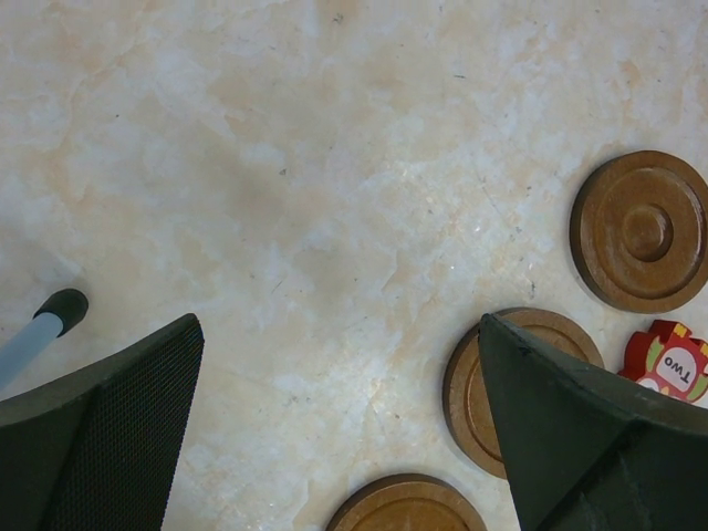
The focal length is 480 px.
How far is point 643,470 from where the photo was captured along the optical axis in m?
0.07

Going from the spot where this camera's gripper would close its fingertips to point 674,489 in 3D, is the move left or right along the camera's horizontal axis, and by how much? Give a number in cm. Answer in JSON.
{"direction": "right", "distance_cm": 4.8}

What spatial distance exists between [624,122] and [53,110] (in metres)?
0.36

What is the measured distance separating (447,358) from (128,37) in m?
0.27

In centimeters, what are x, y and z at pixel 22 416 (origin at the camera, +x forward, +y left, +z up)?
(7.0, 5.0, -2.3)

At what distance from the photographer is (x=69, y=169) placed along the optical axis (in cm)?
25.7

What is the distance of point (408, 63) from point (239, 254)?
6.23 inches

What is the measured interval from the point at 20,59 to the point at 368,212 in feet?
0.69

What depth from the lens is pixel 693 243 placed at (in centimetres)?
33.1

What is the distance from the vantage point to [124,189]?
0.864 feet

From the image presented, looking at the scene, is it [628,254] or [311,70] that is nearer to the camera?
[311,70]

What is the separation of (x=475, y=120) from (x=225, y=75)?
157 millimetres

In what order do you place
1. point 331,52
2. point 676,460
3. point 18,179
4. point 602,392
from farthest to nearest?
point 331,52, point 18,179, point 602,392, point 676,460

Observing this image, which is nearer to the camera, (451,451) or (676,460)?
(676,460)

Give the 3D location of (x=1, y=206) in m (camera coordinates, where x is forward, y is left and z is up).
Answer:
(0.250, 0.191, 0.032)

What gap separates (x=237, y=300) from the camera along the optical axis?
0.28 metres

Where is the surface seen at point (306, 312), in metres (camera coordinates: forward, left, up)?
(0.285, 0.028, -0.028)

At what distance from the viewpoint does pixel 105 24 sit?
261mm

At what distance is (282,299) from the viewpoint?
28.2 centimetres

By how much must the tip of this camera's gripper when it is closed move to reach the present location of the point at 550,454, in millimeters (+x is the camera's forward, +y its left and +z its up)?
(-48, -46, -20)

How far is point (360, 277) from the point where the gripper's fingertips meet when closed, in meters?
0.14

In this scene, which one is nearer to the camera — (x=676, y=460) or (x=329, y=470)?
(x=676, y=460)

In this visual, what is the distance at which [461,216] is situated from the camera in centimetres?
30.6

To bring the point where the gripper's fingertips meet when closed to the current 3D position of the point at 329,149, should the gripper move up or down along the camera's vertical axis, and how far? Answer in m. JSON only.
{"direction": "up", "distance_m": 0.089}

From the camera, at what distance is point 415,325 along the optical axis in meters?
0.30

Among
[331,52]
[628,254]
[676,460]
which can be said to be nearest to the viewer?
[676,460]

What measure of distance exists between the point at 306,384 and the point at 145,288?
0.11m
